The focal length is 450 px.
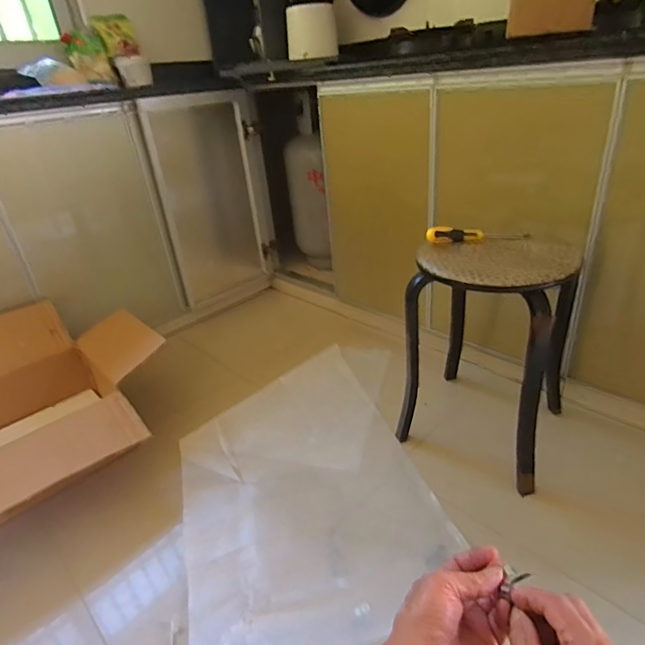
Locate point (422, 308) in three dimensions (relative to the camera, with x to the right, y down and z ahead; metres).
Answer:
(0.286, -0.039, 1.279)

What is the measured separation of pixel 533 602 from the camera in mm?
351

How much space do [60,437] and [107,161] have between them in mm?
1932

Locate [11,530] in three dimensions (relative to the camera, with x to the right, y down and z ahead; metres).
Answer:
(-0.618, 0.414, 0.905)

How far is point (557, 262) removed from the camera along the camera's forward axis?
0.780 metres

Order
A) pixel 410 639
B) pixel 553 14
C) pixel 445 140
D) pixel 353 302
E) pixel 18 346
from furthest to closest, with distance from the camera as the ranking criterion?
pixel 353 302, pixel 445 140, pixel 18 346, pixel 553 14, pixel 410 639

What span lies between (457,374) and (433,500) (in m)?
0.441

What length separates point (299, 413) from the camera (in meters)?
1.189

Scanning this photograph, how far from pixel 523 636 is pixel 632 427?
3.129 feet

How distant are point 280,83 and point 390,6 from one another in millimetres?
554

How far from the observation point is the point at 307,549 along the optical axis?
2.751ft

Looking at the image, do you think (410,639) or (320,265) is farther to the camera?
(320,265)

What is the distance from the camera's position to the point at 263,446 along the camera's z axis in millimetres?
1101

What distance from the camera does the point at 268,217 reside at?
1.773 m

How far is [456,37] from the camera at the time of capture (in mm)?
1098

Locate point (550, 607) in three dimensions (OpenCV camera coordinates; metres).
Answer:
(0.172, 0.214, 0.337)

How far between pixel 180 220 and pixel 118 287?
2.335ft

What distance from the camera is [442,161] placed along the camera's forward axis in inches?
55.98

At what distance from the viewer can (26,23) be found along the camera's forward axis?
1629 mm

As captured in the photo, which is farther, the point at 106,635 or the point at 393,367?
the point at 393,367

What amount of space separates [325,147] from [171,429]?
36.92 inches

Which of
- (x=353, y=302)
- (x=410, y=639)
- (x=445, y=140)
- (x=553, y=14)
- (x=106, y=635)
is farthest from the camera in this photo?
(x=353, y=302)
